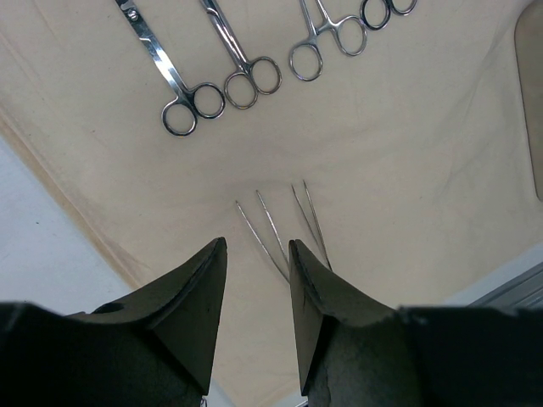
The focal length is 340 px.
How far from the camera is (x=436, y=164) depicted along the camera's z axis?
334 mm

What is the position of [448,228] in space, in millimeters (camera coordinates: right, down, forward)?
(197, 23, 366)

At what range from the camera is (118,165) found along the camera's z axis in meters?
0.26

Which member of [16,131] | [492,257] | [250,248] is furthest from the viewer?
[492,257]

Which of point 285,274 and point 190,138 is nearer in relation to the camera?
point 190,138

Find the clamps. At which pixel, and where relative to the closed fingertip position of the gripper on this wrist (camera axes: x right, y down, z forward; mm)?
(212,97), offset (-41, -104, 116)

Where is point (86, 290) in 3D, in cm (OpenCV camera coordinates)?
(-16.2, 7.4, 29.4)

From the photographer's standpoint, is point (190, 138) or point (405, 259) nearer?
point (190, 138)

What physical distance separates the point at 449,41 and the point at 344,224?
190mm

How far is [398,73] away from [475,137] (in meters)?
0.11

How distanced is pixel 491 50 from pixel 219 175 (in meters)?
0.28

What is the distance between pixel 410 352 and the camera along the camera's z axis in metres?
0.03

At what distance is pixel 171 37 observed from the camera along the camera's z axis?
24.4 cm

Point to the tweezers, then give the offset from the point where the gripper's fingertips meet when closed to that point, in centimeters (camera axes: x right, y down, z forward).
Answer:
(272,223), offset (0.8, -0.2, 16.3)

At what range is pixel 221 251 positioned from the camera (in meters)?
0.13

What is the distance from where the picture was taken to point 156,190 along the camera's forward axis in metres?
0.28

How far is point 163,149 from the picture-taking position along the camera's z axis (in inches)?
10.56

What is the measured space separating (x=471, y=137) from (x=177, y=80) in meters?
0.29

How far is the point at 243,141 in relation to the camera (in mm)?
282
